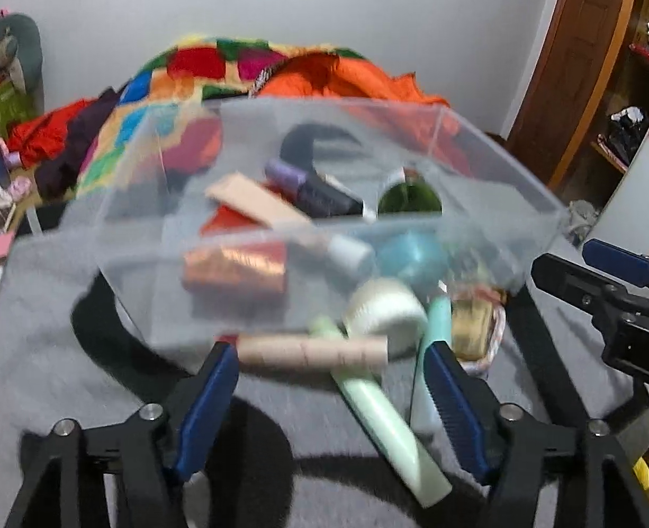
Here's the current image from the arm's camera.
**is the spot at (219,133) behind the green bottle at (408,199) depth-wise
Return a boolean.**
true

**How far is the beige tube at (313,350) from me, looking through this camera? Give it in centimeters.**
13.8 cm

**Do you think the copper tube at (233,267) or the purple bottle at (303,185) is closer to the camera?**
the copper tube

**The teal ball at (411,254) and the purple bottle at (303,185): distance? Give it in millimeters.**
118 mm

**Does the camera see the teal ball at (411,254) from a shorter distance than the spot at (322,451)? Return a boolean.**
false

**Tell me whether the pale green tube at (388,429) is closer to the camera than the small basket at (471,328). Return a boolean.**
true

